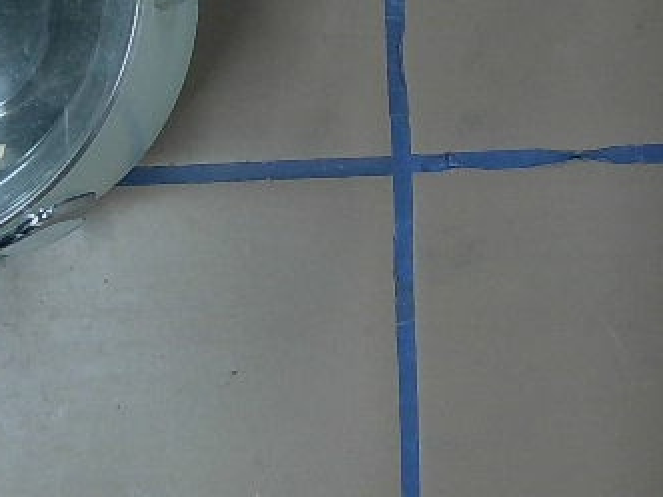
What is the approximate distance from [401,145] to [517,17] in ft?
0.29

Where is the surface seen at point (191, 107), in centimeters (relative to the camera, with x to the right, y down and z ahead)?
(-7.4, -7.5, 48.3)

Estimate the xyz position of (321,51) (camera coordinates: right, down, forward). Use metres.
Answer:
(-0.005, -0.103, 0.476)

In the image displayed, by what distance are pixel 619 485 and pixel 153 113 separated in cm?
31.8

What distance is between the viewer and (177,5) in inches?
14.52

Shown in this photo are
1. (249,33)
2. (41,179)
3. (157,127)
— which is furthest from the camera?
(249,33)

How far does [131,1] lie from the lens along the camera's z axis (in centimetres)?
35.2

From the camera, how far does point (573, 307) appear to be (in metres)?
0.50

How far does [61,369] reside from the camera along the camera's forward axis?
508 mm

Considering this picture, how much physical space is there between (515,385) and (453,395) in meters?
0.03

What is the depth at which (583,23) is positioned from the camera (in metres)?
0.47

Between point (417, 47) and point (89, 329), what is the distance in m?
0.23

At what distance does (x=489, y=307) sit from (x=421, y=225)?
0.187 ft

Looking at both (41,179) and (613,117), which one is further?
(613,117)

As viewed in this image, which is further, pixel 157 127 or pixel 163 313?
pixel 163 313

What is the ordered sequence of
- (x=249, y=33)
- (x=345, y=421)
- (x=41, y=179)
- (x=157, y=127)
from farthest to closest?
1. (x=345, y=421)
2. (x=249, y=33)
3. (x=157, y=127)
4. (x=41, y=179)

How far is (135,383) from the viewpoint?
1.668ft

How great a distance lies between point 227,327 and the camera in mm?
502

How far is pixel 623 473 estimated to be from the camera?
510mm

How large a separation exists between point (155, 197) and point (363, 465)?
7.25 inches

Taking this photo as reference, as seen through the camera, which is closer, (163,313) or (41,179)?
(41,179)

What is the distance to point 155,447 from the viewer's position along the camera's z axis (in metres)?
0.51

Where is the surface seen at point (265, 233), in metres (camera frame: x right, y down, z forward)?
(-0.035, -0.008, 0.493)
